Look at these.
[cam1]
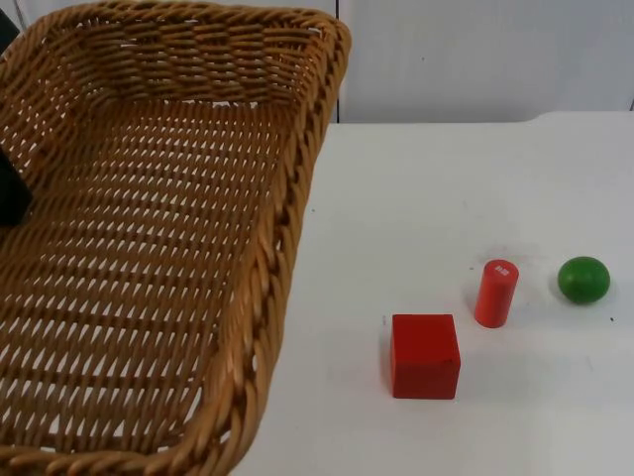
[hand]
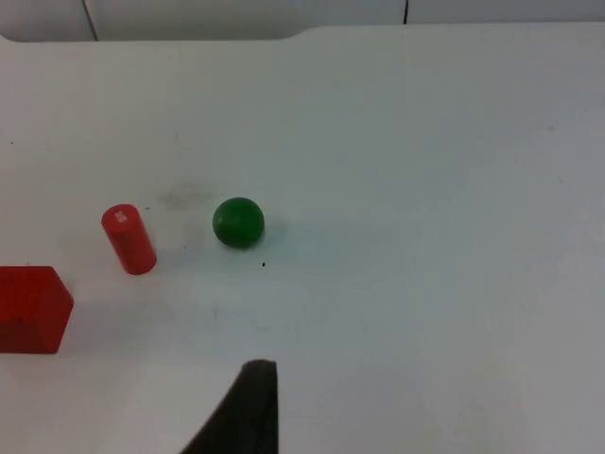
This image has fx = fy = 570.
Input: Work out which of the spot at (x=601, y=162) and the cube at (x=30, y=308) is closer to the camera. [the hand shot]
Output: the cube at (x=30, y=308)
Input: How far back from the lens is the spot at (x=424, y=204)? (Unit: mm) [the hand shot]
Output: 526 mm
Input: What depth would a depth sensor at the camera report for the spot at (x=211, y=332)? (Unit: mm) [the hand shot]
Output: 447 mm
